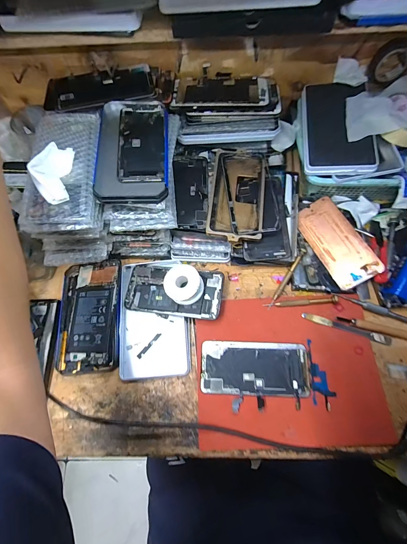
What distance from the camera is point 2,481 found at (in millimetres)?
148

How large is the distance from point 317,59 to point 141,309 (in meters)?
0.476

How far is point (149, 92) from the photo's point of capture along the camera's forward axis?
0.409 metres

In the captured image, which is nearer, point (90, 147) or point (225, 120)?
point (90, 147)

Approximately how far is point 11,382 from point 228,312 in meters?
0.279

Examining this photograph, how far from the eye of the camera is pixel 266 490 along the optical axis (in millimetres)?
401

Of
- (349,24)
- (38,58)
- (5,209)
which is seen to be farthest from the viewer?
(38,58)

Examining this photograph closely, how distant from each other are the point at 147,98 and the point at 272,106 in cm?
19.4

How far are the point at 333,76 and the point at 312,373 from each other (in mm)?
469

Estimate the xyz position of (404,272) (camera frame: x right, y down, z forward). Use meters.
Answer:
(0.287, 0.001, 0.374)

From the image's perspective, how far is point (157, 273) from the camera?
0.427 metres

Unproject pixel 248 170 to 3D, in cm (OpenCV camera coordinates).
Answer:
(7.5, -16.8, 44.4)

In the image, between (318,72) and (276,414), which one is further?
(318,72)

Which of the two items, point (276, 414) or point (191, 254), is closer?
point (276, 414)

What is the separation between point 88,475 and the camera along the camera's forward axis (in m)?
0.878

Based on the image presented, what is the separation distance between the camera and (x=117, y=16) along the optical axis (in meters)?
0.325

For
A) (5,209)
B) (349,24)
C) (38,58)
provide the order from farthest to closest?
1. (38,58)
2. (349,24)
3. (5,209)

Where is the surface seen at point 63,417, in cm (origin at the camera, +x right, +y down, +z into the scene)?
(-19.9, 20.6, 36.4)

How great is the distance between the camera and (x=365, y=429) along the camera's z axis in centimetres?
33.2

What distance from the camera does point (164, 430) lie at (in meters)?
0.348

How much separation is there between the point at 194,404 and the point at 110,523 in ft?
2.708

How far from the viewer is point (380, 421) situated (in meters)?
0.333

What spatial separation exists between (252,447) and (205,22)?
0.529 metres
